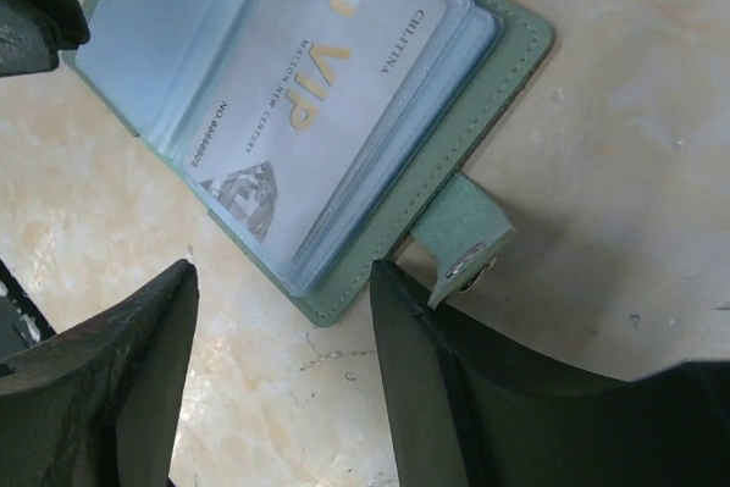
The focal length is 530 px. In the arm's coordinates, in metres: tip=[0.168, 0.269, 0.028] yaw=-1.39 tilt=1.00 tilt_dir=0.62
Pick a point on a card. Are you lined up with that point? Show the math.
Card: at (344, 16)
Spot straight below the gripper: (303, 267)
Error right in the image ≈ 0.016 m
Error up in the image ≈ 0.070 m
Image right, in the arm's axes = (cos(yaw), sin(yaw)) = (cos(-1.39), sin(-1.39)) = (0.180, -0.984)
Image up, in the arm's axes = (-sin(yaw), cos(yaw)) = (0.984, 0.180)
Move = error right * image right + error up * image up = 0.016 * (0.180, -0.984) + 0.070 * (0.984, 0.180) = (0.072, -0.003) m
New position = tip + move = (0.168, 0.269) + (0.072, -0.003) = (0.240, 0.266) m
Distance to move = sqrt(0.072^2 + (-0.003)^2) = 0.072 m
Lined up (within 0.02 m)? 0.072 >= 0.02, so no
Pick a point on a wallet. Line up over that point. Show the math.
Wallet: at (309, 62)
Spot straight below the gripper: (303, 267)
Error right in the image ≈ 0.004 m
Error up in the image ≈ 0.059 m
Image right, in the arm's axes = (cos(yaw), sin(yaw)) = (cos(-1.39), sin(-1.39)) = (0.180, -0.984)
Image up, in the arm's axes = (-sin(yaw), cos(yaw)) = (0.984, 0.180)
Move = error right * image right + error up * image up = 0.004 * (0.180, -0.984) + 0.059 * (0.984, 0.180) = (0.059, 0.007) m
New position = tip + move = (0.168, 0.269) + (0.059, 0.007) = (0.227, 0.276) m
Distance to move = sqrt(0.059^2 + 0.007^2) = 0.059 m
Lined up before the move (within 0.02 m)? 0.059 >= 0.02, so no
